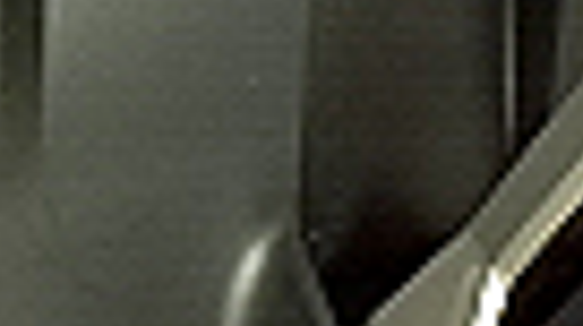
Input: Could you tell me how far apart the spot at (578, 253) and the spot at (415, 235) really are?
1. 288 millimetres
2. 539 millimetres
3. 83 millimetres
4. 154 millimetres
Output: 4
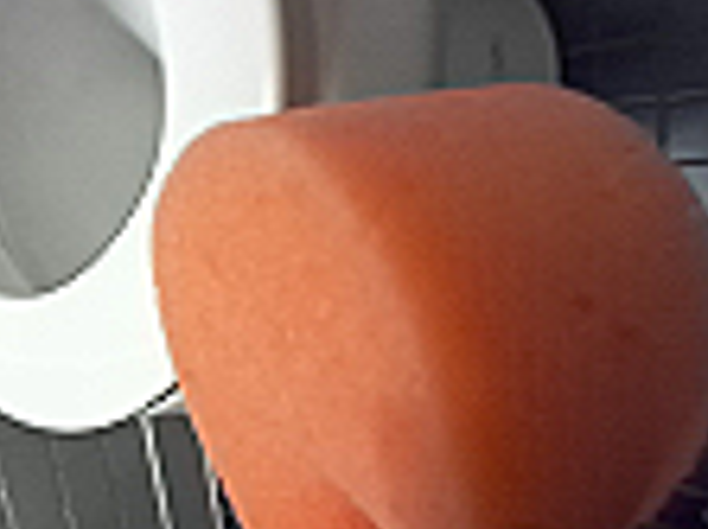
Input: Could you tell me how far apart the spot at (692, 105) and the spot at (666, 130) really are?
1. 55 millimetres
2. 26 millimetres
Output: 2
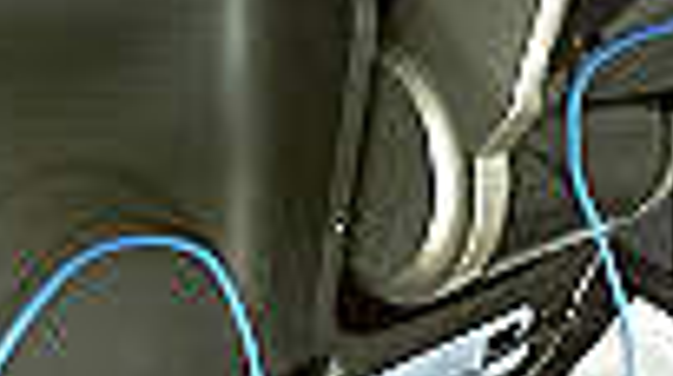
Input: Could you tell me how far apart the spot at (174, 286) and the spot at (504, 62) really are?
1. 1037 millimetres
2. 166 millimetres
3. 563 millimetres
4. 306 millimetres
Output: 2
